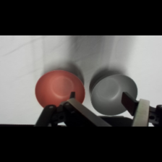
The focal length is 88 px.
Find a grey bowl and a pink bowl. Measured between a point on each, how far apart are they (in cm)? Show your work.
Grey bowl: pixel (113, 91), depth ≈ 37.9 cm
Pink bowl: pixel (59, 89), depth ≈ 36.1 cm
Difference across the image ≈ 23.1 cm
Depth difference = 37.9 - 36.1 = 1.8 cm
Straight-line distance = √(difference across the image² + depth difference²) = √(23.1² + 1.8²) = 23.2 cm
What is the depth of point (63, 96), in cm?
37.4
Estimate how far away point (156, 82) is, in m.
0.384
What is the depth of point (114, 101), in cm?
38.6
